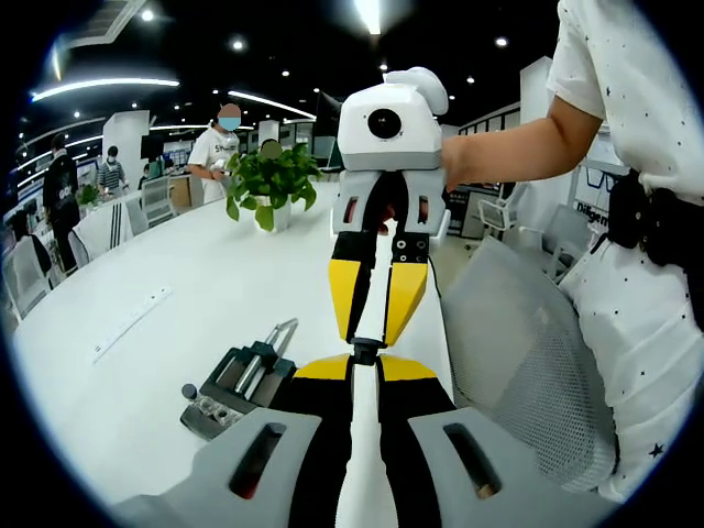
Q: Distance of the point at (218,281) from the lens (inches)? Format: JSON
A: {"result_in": 18.2}
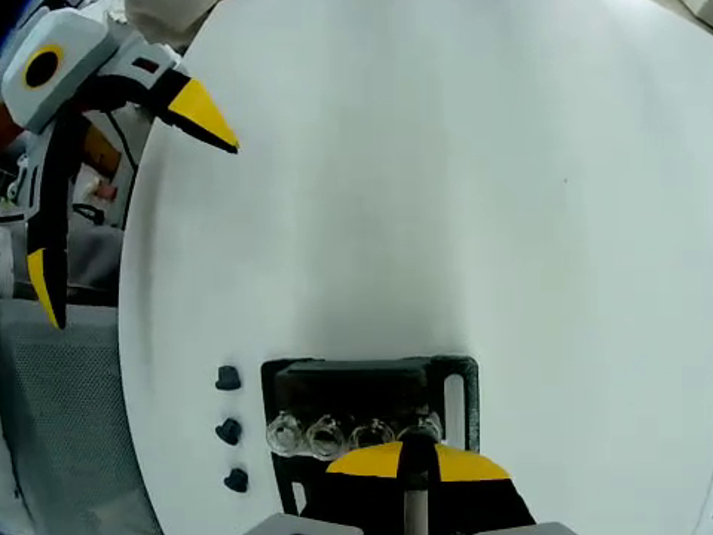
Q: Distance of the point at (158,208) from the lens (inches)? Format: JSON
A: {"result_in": 10.0}
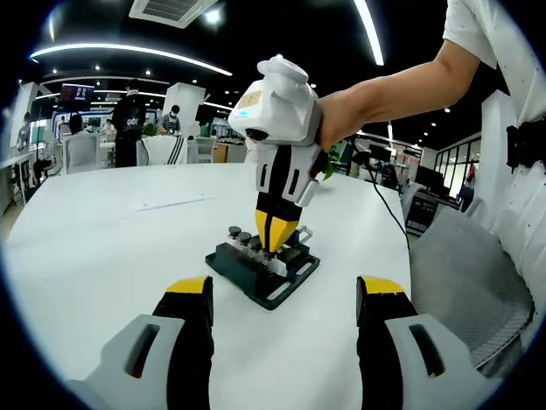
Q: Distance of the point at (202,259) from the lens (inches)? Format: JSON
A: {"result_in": 11.2}
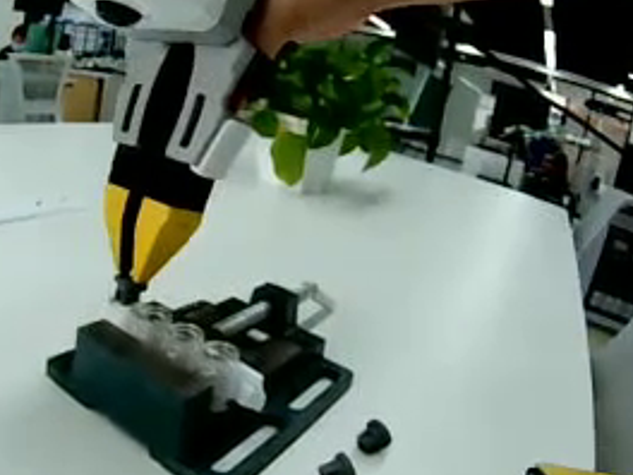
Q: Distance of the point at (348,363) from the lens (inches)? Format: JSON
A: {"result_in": 14.7}
